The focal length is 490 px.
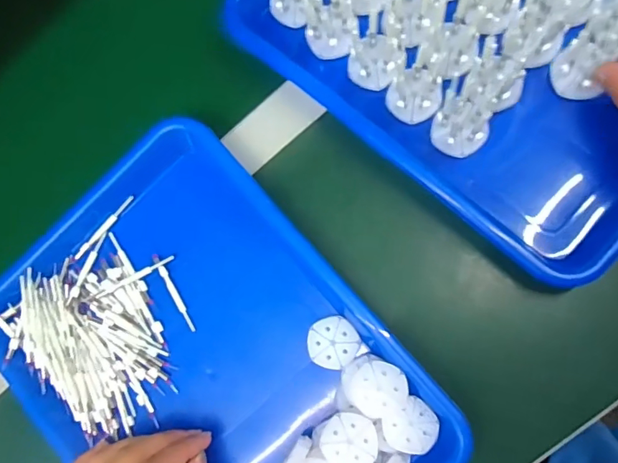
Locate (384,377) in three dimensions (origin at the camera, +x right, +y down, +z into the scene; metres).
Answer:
(0.051, 0.101, 0.324)

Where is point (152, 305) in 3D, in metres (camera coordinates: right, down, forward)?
(-0.125, 0.060, 0.381)

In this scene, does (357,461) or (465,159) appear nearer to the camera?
(357,461)

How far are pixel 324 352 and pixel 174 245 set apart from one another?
14.4cm

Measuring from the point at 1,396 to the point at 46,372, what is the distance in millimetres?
70

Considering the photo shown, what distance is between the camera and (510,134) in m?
0.367

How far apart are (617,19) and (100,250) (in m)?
0.406

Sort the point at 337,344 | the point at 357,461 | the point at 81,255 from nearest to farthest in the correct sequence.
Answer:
the point at 357,461 < the point at 337,344 < the point at 81,255

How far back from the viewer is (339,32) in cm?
38.0

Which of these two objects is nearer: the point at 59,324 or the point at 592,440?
the point at 59,324

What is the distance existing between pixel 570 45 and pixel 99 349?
16.13 inches

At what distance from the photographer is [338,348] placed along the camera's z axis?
351 millimetres

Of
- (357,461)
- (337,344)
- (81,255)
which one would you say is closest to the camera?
(357,461)

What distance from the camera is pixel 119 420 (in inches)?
14.44

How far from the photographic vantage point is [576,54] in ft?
1.175

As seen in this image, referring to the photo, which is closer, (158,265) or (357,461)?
(357,461)

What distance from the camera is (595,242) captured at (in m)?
0.330

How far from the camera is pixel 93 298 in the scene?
38.0 centimetres

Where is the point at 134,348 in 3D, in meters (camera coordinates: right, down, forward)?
(-0.137, 0.093, 0.373)

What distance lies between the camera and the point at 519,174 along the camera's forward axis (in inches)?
14.17

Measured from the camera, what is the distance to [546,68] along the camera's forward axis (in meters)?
0.365

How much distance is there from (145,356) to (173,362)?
0.074ft

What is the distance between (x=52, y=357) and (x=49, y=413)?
1.76 inches
